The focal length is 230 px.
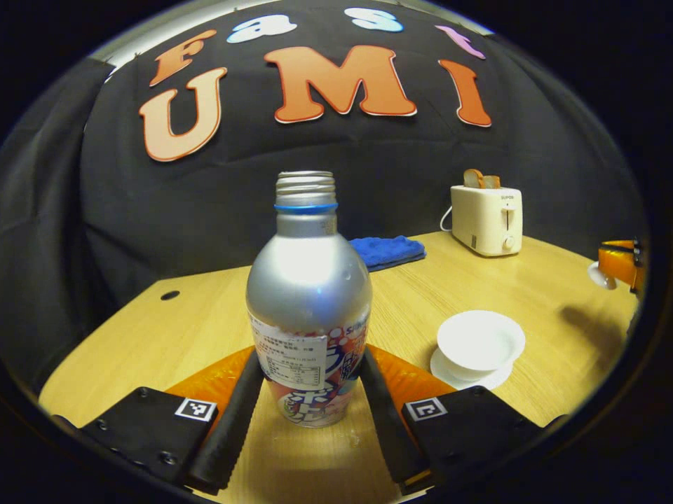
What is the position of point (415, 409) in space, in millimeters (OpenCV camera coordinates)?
(34, 69, 64)

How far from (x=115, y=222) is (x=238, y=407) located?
2.398ft

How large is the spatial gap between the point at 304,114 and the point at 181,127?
32.6 centimetres

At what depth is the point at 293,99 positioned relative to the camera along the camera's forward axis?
1.335ft

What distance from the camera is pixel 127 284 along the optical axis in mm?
493

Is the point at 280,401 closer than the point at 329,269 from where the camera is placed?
No

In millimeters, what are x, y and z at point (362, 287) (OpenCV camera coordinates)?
(11, 17, 93)

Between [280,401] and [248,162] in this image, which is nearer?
[280,401]

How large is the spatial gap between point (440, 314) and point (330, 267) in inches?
9.66

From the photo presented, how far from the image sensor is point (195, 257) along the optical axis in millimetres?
534

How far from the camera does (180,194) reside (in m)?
0.455

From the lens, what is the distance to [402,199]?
0.575 m

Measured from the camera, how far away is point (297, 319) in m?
0.080

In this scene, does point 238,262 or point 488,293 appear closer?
point 488,293

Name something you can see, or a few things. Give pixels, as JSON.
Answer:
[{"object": "open cup", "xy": [479, 341]}]

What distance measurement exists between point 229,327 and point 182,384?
240 mm

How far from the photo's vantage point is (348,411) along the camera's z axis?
14.2cm

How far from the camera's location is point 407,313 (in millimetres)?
280
